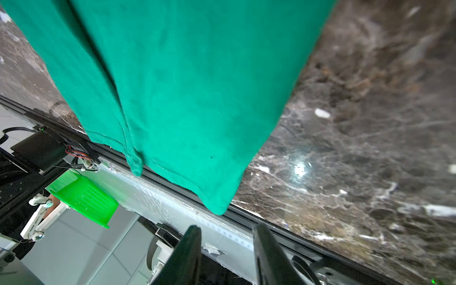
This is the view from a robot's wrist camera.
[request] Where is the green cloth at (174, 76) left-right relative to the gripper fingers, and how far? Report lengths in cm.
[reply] 3.0 centimetres to the left
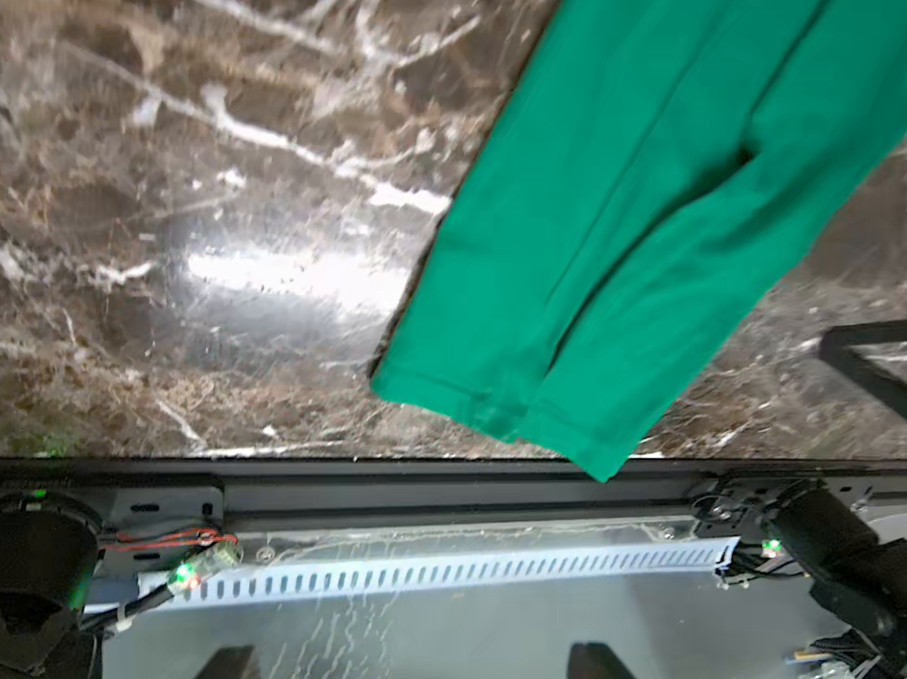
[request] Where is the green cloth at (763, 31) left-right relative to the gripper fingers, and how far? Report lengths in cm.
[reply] 18.2 centimetres to the right
